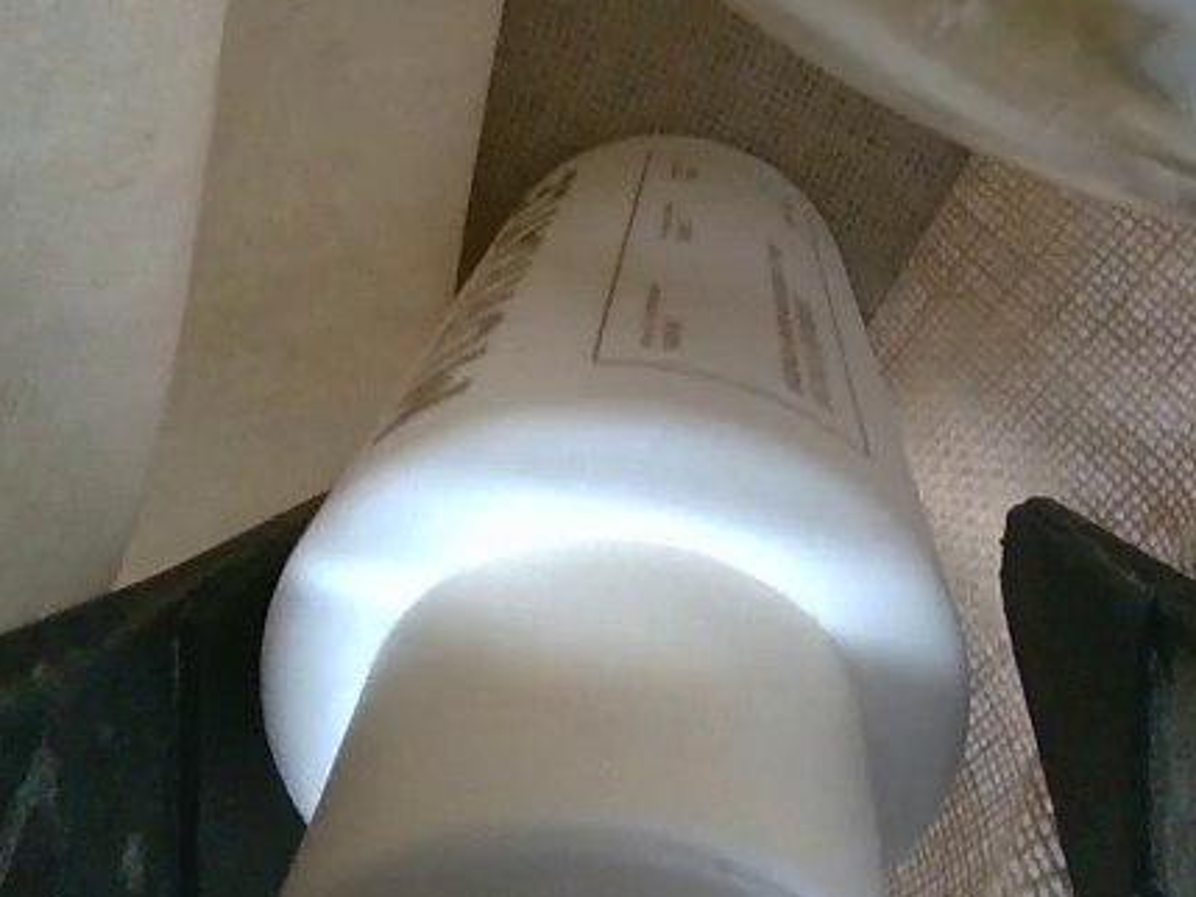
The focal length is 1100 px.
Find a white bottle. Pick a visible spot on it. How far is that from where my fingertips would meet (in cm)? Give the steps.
Where the fingertips would meet: pixel (709, 495), depth ~ 14.9 cm
White bottle: pixel (659, 550), depth ~ 9.7 cm
Forward = object depth - fingertip depth = 9.7 - 14.9 = -5.2 cm
Right of the fingertips ~ -0.3 cm
Down from the fingertips ~ -0.1 cm
Total distance = sqrt(forward**2 + right**2 + down**2) = sqrt((-5.2)**2 + (-0.3)**2 + (-0.1)**2) = 5.2 cm
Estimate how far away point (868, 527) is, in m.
0.103
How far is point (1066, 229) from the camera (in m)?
0.190
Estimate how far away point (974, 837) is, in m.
0.178
